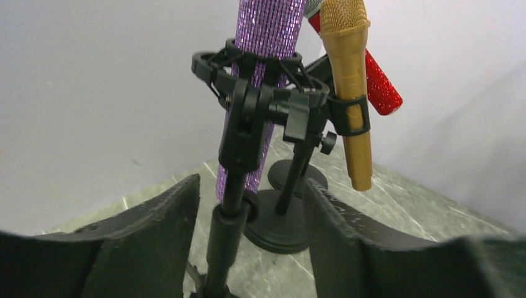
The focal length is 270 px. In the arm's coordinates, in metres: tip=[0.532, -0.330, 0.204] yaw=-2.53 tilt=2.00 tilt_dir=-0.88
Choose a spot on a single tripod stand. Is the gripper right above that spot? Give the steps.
Single tripod stand: at (239, 133)
Going straight down, the gripper lands at: (247, 203)
Error right in the image ≈ -0.010 m
Error up in the image ≈ -0.018 m, ignoring height (the point only appears above the landing spot because of the viewpoint)
Image right, in the arm's axes = (cos(yaw), sin(yaw)) = (cos(-2.53), sin(-2.53)) = (-0.819, -0.574)
Image up, in the arm's axes = (-sin(yaw), cos(yaw)) = (0.574, -0.819)
Move = error right × image right + error up × image up = -0.010 × (-0.819, -0.574) + (-0.018) × (0.574, -0.819) = (-0.002, 0.020) m
New position = tip + move = (0.532, -0.330) + (-0.002, 0.020) = (0.530, -0.310) m
Distance to move = √((-0.002)² + 0.020²) = 0.02010 m
Lined up (within 0.02 m)? 0.02010 ≥ 0.02, so no
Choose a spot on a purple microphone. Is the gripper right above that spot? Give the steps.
Purple microphone: at (267, 28)
Going straight down, the gripper lands at: (247, 203)
Error right in the image ≈ -0.005 m, ignoring height (the point only appears right of the landing spot because of the viewpoint)
Error up in the image ≈ 0.051 m
Image right, in the arm's axes = (cos(yaw), sin(yaw)) = (cos(-2.53), sin(-2.53)) = (-0.819, -0.574)
Image up, in the arm's axes = (-sin(yaw), cos(yaw)) = (0.574, -0.819)
Move = error right × image right + error up × image up = -0.005 × (-0.819, -0.574) + 0.051 × (0.574, -0.819) = (0.033, -0.039) m
New position = tip + move = (0.532, -0.330) + (0.033, -0.039) = (0.565, -0.369) m
Distance to move = √(0.033² + (-0.039)²) = 0.051 m
Lined up (within 0.02 m)? 0.051 ≥ 0.02, so no
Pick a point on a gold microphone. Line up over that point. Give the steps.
Gold microphone: at (350, 93)
Going straight down, the gripper lands at: (247, 203)
Error right in the image ≈ 0.099 m
Error up in the image ≈ 0.162 m
Image right, in the arm's axes = (cos(yaw), sin(yaw)) = (cos(-2.53), sin(-2.53)) = (-0.819, -0.574)
Image up, in the arm's axes = (-sin(yaw), cos(yaw)) = (0.574, -0.819)
Move = error right × image right + error up × image up = 0.099 × (-0.819, -0.574) + 0.162 × (0.574, -0.819) = (0.012, -0.190) m
New position = tip + move = (0.532, -0.330) + (0.012, -0.190) = (0.544, -0.520) m
Distance to move = √(0.012² + (-0.190)²) = 0.190 m
Already lined up (within 0.02 m)? 0.190 ≥ 0.02, so no
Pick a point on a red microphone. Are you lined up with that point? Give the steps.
Red microphone: at (381, 87)
Going straight down, the gripper lands at: (247, 203)
Error right in the image ≈ 0.177 m
Error up in the image ≈ 0.262 m
Image right, in the arm's axes = (cos(yaw), sin(yaw)) = (cos(-2.53), sin(-2.53)) = (-0.819, -0.574)
Image up, in the arm's axes = (-sin(yaw), cos(yaw)) = (0.574, -0.819)
Move = error right × image right + error up × image up = 0.177 × (-0.819, -0.574) + 0.262 × (0.574, -0.819) = (0.005, -0.316) m
New position = tip + move = (0.532, -0.330) + (0.005, -0.316) = (0.537, -0.646) m
Distance to move = √(0.005² + (-0.316)²) = 0.316 m
Lined up (within 0.02 m)? 0.316 ≥ 0.02, so no
